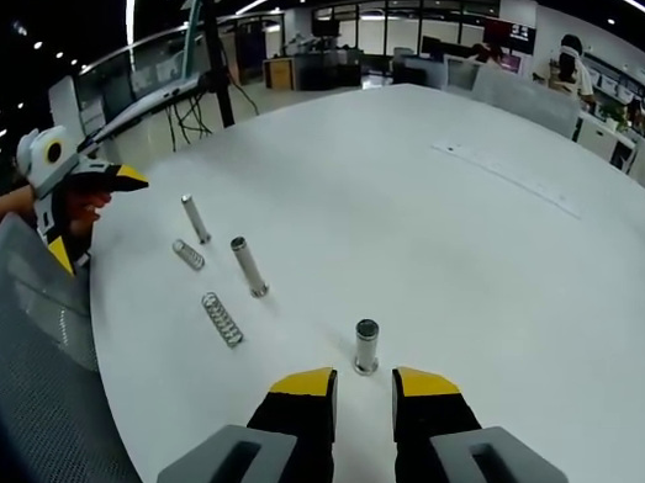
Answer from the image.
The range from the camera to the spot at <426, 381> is 3.2 inches.
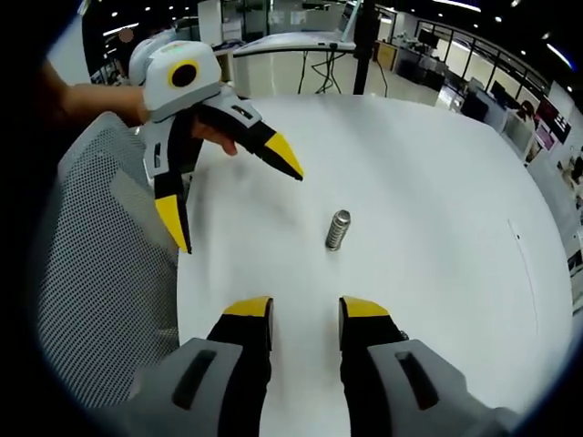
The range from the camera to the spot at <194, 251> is 7.8 inches.
